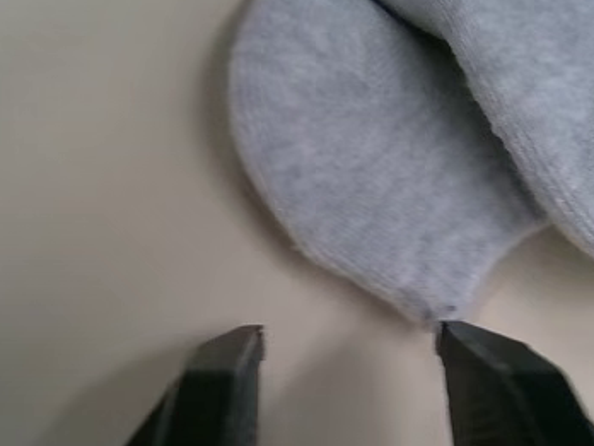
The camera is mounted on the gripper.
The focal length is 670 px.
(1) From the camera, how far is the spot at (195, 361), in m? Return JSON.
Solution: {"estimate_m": 0.083}
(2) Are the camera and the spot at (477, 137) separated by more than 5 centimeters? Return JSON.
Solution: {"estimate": true}
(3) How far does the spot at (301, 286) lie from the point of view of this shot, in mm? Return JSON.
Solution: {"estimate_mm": 125}
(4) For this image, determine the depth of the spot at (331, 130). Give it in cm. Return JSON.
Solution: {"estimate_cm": 11.7}
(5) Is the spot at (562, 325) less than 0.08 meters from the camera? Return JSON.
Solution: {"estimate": false}
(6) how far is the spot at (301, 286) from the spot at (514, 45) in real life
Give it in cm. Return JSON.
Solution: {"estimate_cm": 6.1}
